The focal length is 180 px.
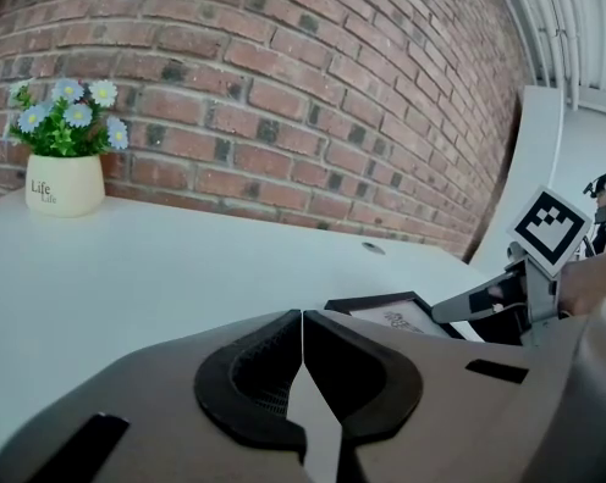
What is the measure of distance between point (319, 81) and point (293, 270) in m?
0.345

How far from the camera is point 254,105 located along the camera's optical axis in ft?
0.858

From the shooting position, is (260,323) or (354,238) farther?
(354,238)

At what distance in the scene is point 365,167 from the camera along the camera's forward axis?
1.338ft

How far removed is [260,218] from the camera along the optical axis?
374 mm

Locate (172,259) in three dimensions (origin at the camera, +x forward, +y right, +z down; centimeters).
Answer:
(19.0, -15.1, 2.4)

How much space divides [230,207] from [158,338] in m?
0.267

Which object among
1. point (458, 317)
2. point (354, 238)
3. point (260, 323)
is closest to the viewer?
point (260, 323)

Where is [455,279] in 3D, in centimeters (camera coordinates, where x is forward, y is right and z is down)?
(40.2, 38.9, 10.7)

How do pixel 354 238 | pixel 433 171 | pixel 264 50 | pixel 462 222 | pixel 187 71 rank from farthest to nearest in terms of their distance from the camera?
1. pixel 462 222
2. pixel 433 171
3. pixel 354 238
4. pixel 264 50
5. pixel 187 71

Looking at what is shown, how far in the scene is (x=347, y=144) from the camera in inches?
14.25

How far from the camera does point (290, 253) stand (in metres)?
0.290

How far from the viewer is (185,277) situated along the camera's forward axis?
17.7cm

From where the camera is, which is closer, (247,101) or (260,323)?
(260,323)

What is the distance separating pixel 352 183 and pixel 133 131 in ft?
1.480

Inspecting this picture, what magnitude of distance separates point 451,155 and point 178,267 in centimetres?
80.5

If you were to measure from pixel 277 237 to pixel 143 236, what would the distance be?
20.5cm

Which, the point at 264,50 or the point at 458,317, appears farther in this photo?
the point at 264,50

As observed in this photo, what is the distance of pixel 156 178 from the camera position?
0.258 meters

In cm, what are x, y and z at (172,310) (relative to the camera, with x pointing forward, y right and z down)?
(14.1, -11.4, 6.4)

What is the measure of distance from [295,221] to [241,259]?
194 millimetres

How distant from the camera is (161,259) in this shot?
18.2cm

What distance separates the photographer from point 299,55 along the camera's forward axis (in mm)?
237
